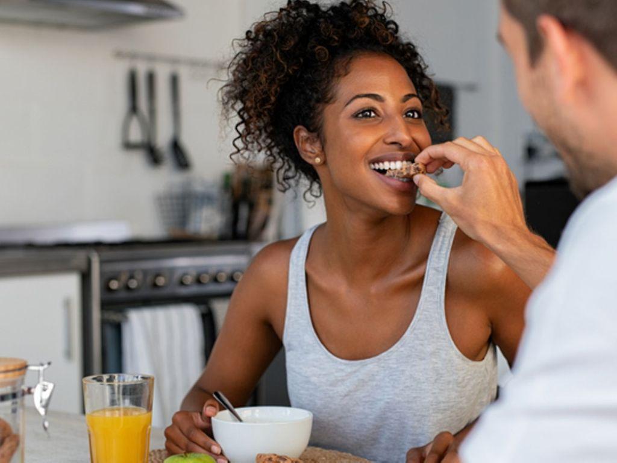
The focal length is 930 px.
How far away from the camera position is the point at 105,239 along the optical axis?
375 centimetres

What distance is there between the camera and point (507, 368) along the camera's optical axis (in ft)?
6.70

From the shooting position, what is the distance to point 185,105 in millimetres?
4094

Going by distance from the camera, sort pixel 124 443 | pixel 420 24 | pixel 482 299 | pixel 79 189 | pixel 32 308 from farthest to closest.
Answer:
pixel 420 24 > pixel 79 189 > pixel 32 308 > pixel 482 299 > pixel 124 443

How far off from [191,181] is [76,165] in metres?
0.52

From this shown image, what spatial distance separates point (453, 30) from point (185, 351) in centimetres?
254

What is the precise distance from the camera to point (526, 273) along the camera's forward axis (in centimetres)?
127

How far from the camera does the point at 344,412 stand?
1.64m

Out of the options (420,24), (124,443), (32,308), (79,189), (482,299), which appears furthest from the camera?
(420,24)

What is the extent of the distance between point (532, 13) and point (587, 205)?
0.17 meters

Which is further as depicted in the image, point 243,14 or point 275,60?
point 243,14

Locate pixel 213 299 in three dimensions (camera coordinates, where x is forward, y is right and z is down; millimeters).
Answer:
(3465, -353, 254)

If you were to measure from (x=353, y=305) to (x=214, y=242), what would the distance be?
187 cm

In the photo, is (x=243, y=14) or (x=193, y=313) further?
(x=243, y=14)

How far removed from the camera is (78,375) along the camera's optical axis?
3.12 m

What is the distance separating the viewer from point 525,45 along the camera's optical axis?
0.77m

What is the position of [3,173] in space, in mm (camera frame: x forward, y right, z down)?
(3555, -1161, -222)

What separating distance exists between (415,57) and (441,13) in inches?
125

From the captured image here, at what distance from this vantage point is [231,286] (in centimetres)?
353

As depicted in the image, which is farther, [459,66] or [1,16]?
[459,66]

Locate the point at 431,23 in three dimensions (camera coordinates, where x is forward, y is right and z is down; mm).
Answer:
(4797, 634, -1071)

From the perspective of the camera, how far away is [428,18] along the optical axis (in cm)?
478

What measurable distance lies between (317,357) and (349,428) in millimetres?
138
